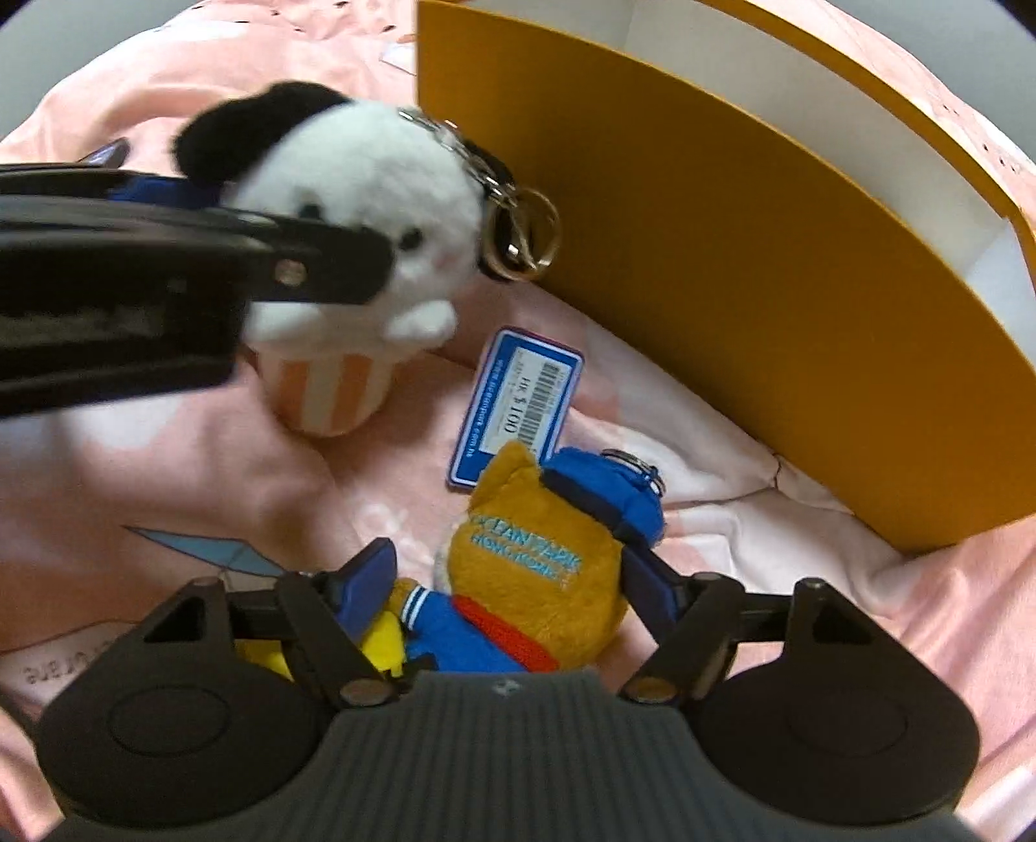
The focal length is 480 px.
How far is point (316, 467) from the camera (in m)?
0.16
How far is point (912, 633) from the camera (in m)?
0.15
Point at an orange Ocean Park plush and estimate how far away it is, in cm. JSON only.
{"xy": [538, 577], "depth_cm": 13.0}
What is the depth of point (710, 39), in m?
0.21
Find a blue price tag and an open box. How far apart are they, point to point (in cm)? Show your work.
Blue price tag: pixel (518, 405), depth ≈ 16.4 cm
Open box: pixel (745, 273), depth ≈ 13.2 cm
Offset in the image plane ≈ 8.1 cm
Depth offset = 16.4 − 13.2 = 3.2 cm
Distance = √(offset in the image plane² + depth offset²) = √(8.1² + 3.2²) = 8.7 cm
